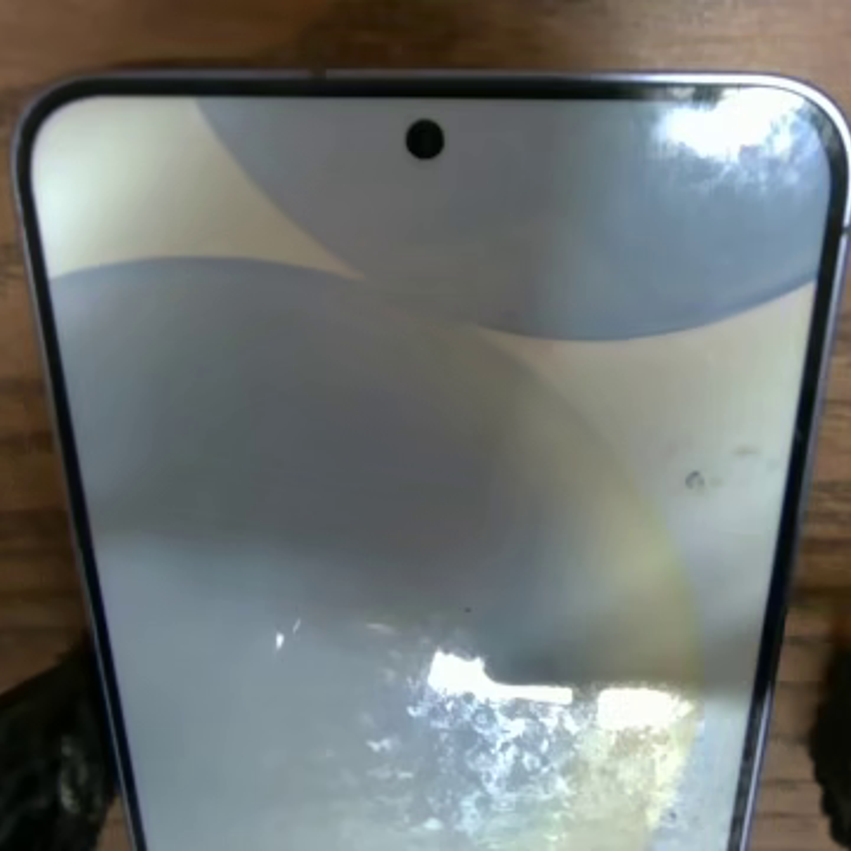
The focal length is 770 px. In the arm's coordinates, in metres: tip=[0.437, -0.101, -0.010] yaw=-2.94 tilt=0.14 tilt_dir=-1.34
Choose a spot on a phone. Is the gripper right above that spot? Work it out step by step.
Phone: pixel (438, 299)
Spot straight below the gripper: (471, 698)
Error right in the picture: about -0.003 m
Error up in the picture: about 0.049 m
Picture right, in the arm's axes = (cos(yaw), sin(yaw)) = (cos(-2.94), sin(-2.94)) = (-0.980, -0.200)
Picture up, in the arm's axes = (-sin(yaw), cos(yaw)) = (0.200, -0.980)
Move = error right * picture right + error up * picture up = -0.003 * (-0.980, -0.200) + 0.049 * (0.200, -0.980) = (0.013, -0.047) m
Goal = tip + move = (0.437, -0.101) + (0.013, -0.047) = (0.450, -0.148) m
Length of the move = sqrt(0.013^2 + (-0.047)^2) = 0.049 m
Lined up (within 0.02 m)? 0.049 >= 0.02, so no
